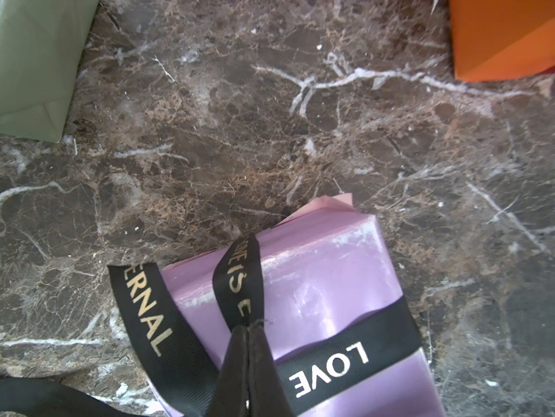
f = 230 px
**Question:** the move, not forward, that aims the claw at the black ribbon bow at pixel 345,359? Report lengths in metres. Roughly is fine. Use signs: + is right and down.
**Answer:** [0.05, 0.02]

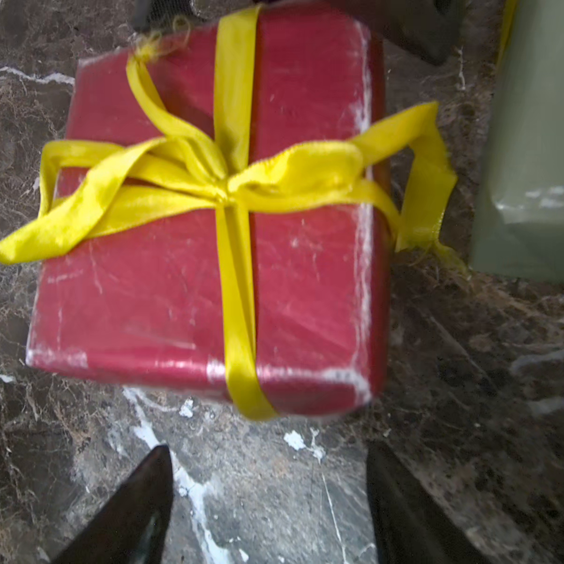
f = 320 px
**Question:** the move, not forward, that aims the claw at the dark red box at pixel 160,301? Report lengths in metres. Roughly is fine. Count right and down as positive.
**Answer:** [-0.03, -0.04]

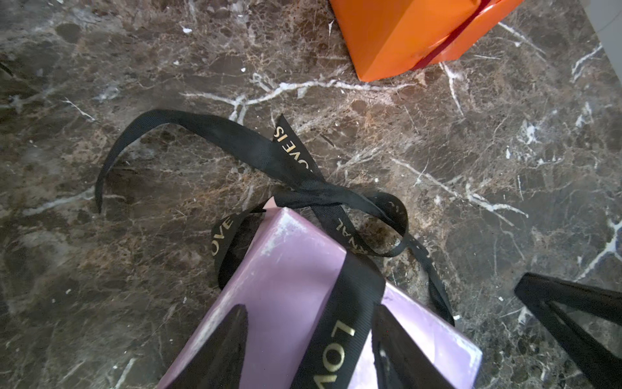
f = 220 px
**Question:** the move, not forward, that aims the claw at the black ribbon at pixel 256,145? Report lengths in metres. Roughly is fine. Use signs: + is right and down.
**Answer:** [-0.04, -0.04]

